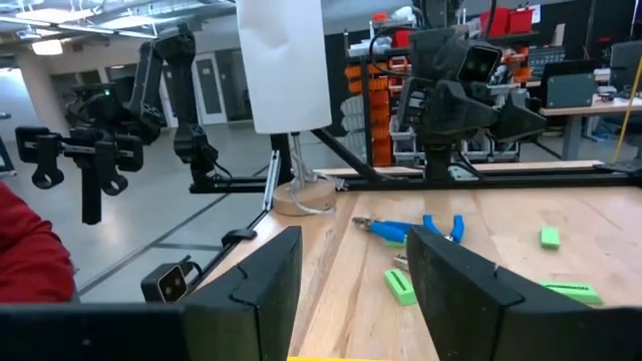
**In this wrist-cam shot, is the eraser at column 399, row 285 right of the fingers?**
Yes

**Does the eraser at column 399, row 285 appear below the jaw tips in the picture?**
Yes.

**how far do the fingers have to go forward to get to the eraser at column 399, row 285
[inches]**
That'd be 9.3 inches.

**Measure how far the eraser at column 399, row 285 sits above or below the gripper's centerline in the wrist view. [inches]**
A correction of 8.1 inches down.

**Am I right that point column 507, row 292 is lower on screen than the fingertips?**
Yes.

